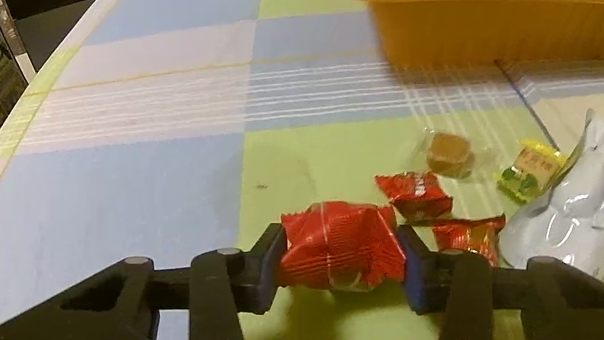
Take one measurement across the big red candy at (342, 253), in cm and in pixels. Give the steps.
True span ≈ 3.1 cm
Opposite edges: (341, 289), (344, 201)
Span in the image = √((344 − 341)² + (289 − 201)²) = 88 px
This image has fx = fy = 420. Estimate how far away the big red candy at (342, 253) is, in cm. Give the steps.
Distance from the camera = focal length × true span / span in the image = 420 × 3.1 / 88 = 14.8 cm
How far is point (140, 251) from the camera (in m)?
0.177
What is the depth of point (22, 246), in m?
0.175
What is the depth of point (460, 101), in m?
0.256
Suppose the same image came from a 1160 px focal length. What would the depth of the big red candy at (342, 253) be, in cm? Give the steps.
Distance from the camera = focal length × true span / span in the image = 1160 × 3.1 / 88 = 40.9 cm
